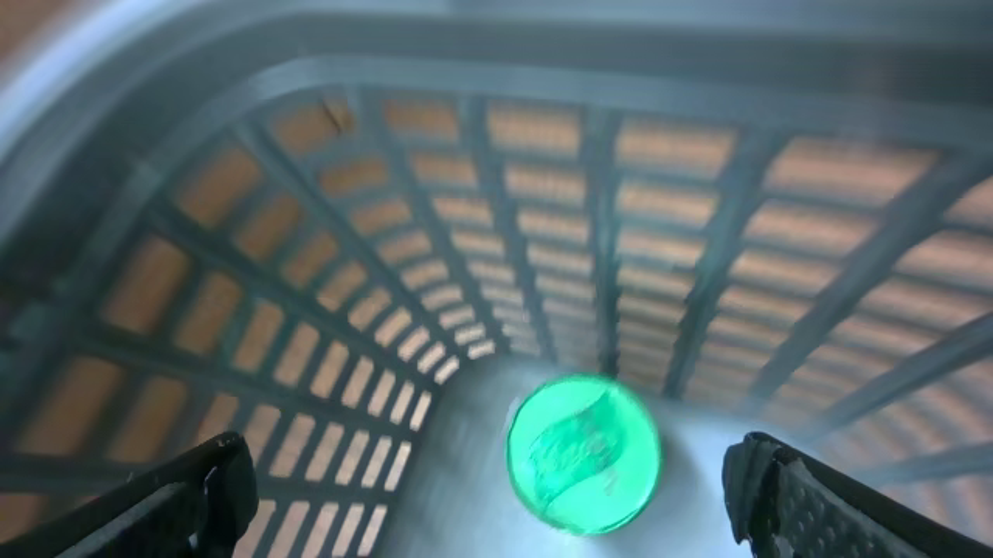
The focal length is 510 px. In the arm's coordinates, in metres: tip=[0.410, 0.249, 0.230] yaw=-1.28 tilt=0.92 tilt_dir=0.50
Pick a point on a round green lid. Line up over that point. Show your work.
Round green lid: at (584, 442)
Going straight down, the gripper lands at: (576, 487)
Gap right in the picture ≈ 0.004 m
Gap up in the picture ≈ 0.018 m
Picture right, in the arm's axes = (cos(yaw), sin(yaw)) = (cos(-1.28), sin(-1.28)) = (0.287, -0.958)
Picture up, in the arm's axes = (-sin(yaw), cos(yaw)) = (0.958, 0.287)
Move = gap right × picture right + gap up × picture up = 0.004 × (0.287, -0.958) + 0.018 × (0.958, 0.287) = (0.018, 0.001) m
Goal = tip + move = (0.410, 0.249) + (0.018, 0.001) = (0.428, 0.250) m
Distance to move = √(0.018² + 0.001²) = 0.018 m
Lined up before moving (within 0.02 m)? 0.018 < 0.02, so yes
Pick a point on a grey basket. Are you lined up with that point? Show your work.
Grey basket: at (343, 196)
Going straight down, the gripper lands at: (576, 487)
Gap right in the picture ≈ -0.065 m
Gap up in the picture ≈ 0.091 m
Picture right, in the arm's axes = (cos(yaw), sin(yaw)) = (cos(-1.28), sin(-1.28)) = (0.287, -0.958)
Picture up, in the arm's axes = (-sin(yaw), cos(yaw)) = (0.958, 0.287)
Move = gap right × picture right + gap up × picture up = -0.065 × (0.287, -0.958) + 0.091 × (0.958, 0.287) = (0.069, 0.088) m
Goal = tip + move = (0.410, 0.249) + (0.069, 0.088) = (0.479, 0.337) m
Distance to move = √(0.069² + 0.088²) = 0.112 m
Lined up (within 0.02 m)? 0.112 ≥ 0.02, so no
